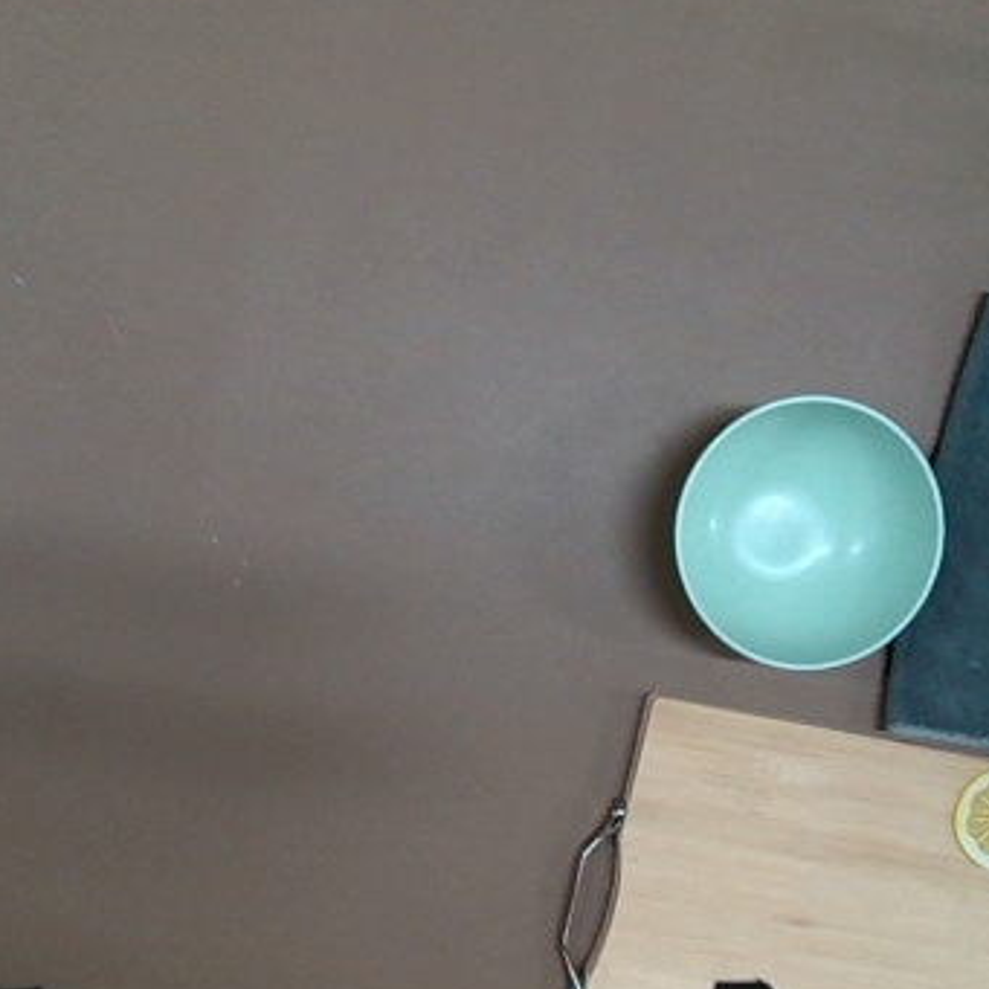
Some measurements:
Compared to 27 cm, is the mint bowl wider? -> No.
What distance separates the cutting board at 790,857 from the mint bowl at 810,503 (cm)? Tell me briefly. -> Best guess: 19 cm.
